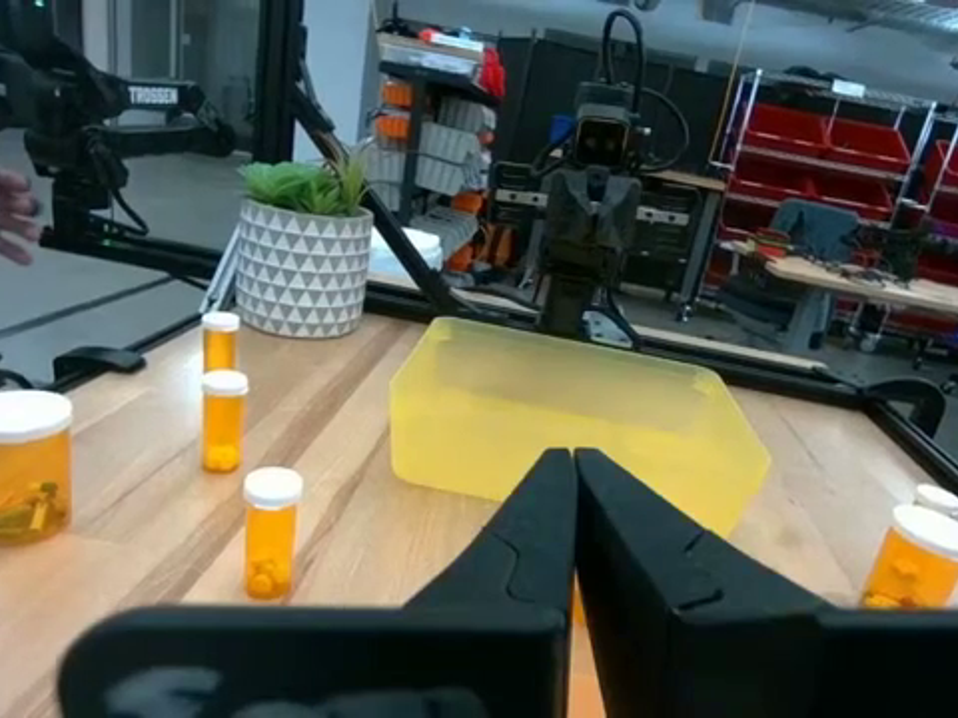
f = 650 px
Query: Taking the bottle at pixel [226, 385] as zero, is the gripper's sideways error toward the camera's left or right?
Result: right
Query: If the white cap at pixel [8, 417] were spun around to face directly away from the bottle at pixel [226, 385], which side of the picture would it be facing, left or right?
Result: left
